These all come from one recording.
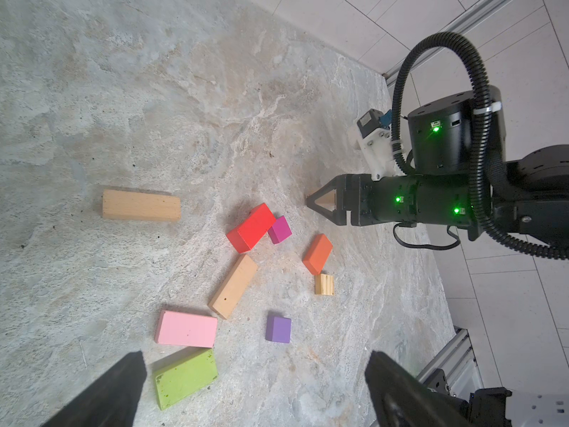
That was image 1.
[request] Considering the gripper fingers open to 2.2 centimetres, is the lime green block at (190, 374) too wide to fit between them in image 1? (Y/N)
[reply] Y.
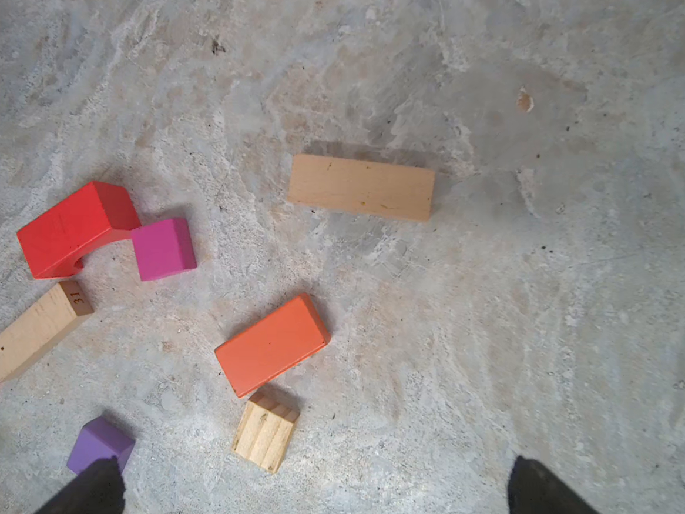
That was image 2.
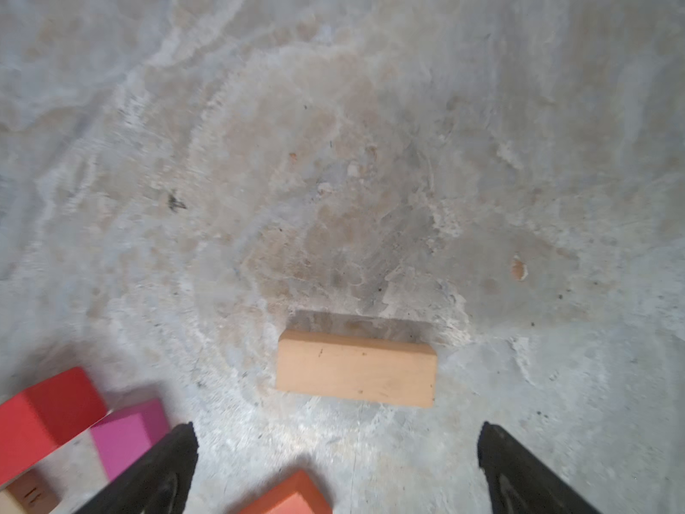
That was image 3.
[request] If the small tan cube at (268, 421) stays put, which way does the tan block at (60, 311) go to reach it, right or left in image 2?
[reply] Right.
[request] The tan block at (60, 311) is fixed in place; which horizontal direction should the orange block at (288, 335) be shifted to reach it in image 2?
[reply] Left.
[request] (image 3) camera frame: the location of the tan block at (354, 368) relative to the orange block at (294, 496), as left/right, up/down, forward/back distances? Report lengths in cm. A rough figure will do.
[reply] 3 centimetres right; 6 centimetres up; 1 centimetre back.
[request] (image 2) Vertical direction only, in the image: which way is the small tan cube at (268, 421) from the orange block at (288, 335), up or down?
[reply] Down.
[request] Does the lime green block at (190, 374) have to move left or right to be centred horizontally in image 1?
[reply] Right.
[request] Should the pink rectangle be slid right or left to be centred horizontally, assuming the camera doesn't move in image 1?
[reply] Right.
